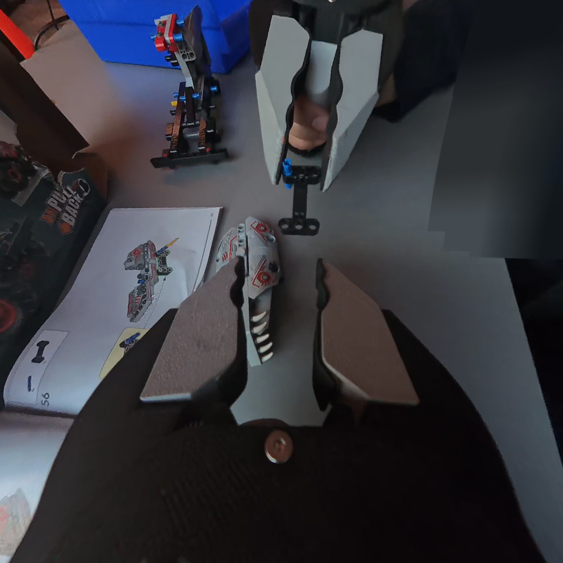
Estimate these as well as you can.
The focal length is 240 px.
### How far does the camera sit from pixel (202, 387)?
About 6.5 cm.

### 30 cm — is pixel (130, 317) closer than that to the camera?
Yes.

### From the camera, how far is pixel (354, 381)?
About 6.7 cm.

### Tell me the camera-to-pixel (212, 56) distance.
About 32.8 cm.

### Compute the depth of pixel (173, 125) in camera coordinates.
About 27.1 cm.

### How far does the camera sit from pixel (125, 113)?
About 33.7 cm.

